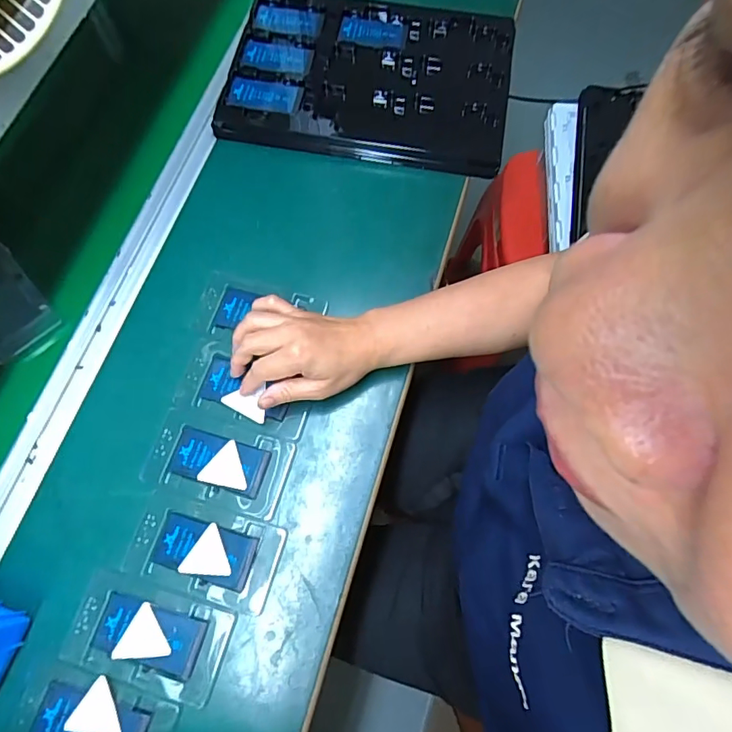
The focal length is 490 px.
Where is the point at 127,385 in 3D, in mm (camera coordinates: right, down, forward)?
(-234, 19, 480)

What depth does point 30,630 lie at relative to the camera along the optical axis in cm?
40.9

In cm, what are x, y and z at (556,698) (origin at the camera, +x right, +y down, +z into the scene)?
(8.0, 14.0, 20.6)

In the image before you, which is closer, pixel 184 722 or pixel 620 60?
pixel 184 722

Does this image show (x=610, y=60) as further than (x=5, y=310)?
Yes

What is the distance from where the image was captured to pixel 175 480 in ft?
1.469

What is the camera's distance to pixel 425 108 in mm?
570

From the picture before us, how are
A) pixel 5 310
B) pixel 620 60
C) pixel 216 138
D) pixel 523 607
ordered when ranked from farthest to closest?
1. pixel 620 60
2. pixel 216 138
3. pixel 5 310
4. pixel 523 607

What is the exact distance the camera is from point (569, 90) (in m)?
1.483

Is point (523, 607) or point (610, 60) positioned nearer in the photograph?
point (523, 607)

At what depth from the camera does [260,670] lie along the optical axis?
40.8 cm

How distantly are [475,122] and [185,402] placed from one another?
446 mm

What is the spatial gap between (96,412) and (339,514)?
254 mm

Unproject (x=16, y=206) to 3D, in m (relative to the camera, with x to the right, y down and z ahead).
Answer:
(-0.563, -0.257, 0.789)

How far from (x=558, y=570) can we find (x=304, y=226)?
0.450 m

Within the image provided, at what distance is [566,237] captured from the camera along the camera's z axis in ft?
2.297

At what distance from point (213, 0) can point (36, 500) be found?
69.8cm

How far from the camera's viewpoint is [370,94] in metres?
0.579

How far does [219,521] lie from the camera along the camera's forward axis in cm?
43.5

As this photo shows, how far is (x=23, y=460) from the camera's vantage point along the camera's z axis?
0.466m

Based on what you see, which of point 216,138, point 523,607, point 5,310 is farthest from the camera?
point 216,138

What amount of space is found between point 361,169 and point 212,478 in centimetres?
37.9

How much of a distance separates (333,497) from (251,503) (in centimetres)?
7.5
